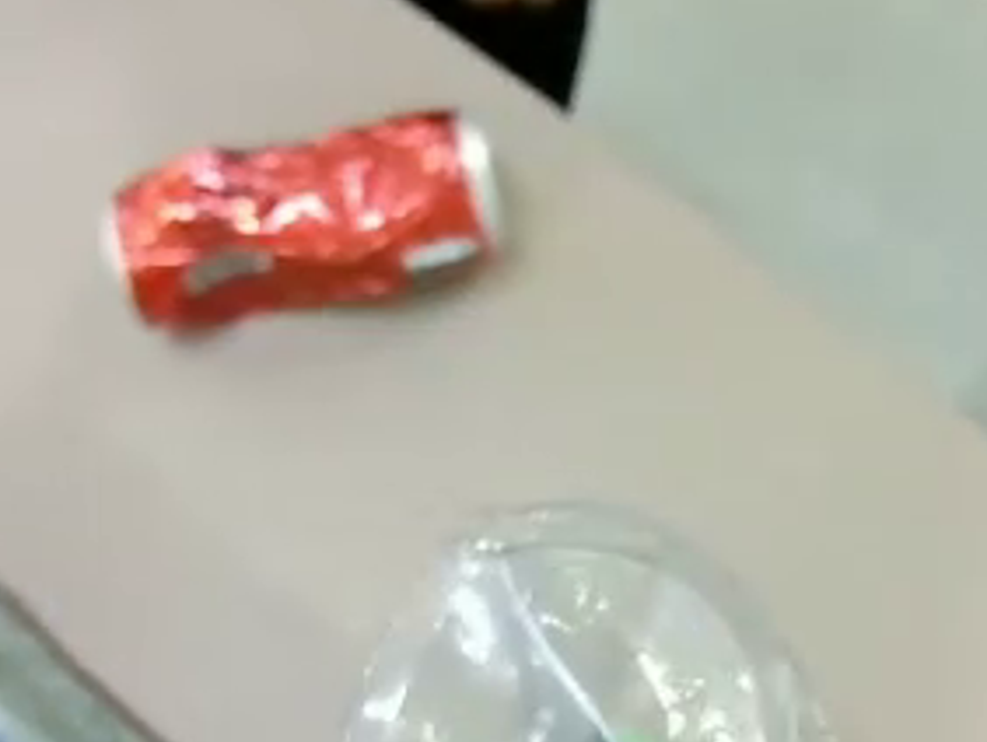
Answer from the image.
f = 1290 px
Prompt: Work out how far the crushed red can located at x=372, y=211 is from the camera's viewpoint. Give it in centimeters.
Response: approx. 40.5 cm

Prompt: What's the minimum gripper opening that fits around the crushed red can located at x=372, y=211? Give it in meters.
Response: approx. 0.055 m

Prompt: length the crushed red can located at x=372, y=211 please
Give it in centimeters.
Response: approx. 12.5 cm

